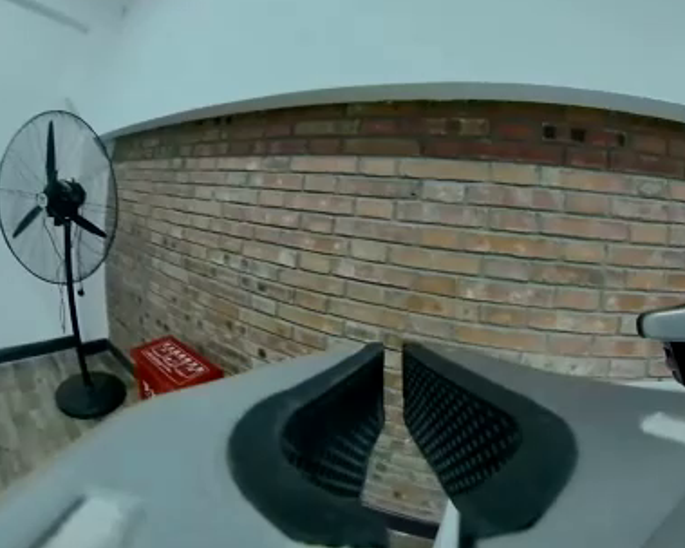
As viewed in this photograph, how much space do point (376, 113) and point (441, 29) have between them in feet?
0.932

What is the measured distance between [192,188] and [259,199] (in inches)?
15.41

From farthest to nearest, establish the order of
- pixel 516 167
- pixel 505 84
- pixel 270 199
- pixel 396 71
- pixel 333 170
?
pixel 270 199 > pixel 333 170 > pixel 516 167 > pixel 396 71 > pixel 505 84

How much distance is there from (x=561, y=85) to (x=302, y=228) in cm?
76.2

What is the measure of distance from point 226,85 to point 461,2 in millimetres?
727

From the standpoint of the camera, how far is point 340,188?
748 mm

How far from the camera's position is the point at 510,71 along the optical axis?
389 millimetres

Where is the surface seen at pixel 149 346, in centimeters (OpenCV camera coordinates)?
(-76.7, 31.1, 101.6)

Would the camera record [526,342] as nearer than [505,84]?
No

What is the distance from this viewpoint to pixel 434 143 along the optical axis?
2.012 ft

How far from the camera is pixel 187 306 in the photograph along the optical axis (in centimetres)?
114.4

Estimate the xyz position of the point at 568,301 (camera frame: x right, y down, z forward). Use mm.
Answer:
(532, 90, 531)

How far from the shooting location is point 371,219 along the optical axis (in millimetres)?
721

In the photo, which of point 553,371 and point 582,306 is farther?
point 553,371

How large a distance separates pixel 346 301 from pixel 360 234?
0.196 m

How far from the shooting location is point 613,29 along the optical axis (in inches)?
10.14

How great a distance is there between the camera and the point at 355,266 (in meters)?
0.763

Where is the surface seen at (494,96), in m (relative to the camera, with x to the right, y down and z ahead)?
(0.340, -0.394, 0.470)

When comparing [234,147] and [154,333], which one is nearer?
[234,147]

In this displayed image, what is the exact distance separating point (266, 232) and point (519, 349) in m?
0.812

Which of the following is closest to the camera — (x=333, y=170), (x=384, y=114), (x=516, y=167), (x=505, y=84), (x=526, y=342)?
(x=505, y=84)

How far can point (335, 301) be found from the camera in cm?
80.6

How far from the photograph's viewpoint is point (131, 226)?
133.6cm
